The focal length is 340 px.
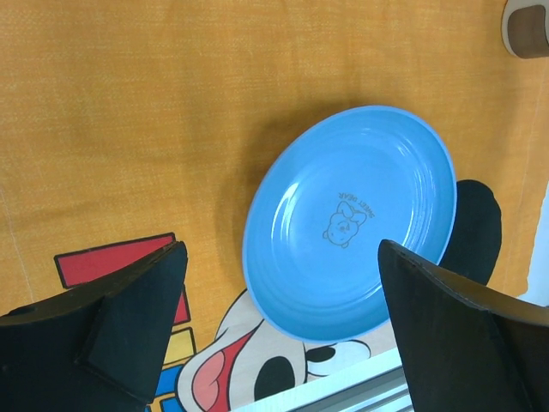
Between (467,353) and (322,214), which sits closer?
(467,353)

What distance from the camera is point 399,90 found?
273mm

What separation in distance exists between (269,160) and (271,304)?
0.361 feet

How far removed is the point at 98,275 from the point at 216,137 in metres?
0.121

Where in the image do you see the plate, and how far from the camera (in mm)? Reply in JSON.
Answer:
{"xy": [351, 223], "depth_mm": 287}

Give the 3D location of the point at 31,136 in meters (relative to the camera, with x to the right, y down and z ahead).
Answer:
(-0.139, -0.040, 0.186)

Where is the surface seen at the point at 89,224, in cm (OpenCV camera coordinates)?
(-12.0, 1.1, 21.0)

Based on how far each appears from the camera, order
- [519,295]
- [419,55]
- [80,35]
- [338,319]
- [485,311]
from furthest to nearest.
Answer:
1. [519,295]
2. [338,319]
3. [419,55]
4. [80,35]
5. [485,311]

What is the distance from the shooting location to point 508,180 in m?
0.362

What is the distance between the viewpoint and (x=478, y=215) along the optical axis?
358 millimetres

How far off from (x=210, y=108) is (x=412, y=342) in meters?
0.178

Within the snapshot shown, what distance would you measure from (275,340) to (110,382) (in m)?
0.229

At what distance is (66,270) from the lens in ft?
0.699

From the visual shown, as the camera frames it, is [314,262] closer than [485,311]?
No

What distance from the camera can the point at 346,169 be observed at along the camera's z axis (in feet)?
0.878

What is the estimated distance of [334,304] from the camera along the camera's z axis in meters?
0.306

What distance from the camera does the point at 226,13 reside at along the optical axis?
207 mm

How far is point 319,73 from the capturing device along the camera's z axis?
24.2 cm
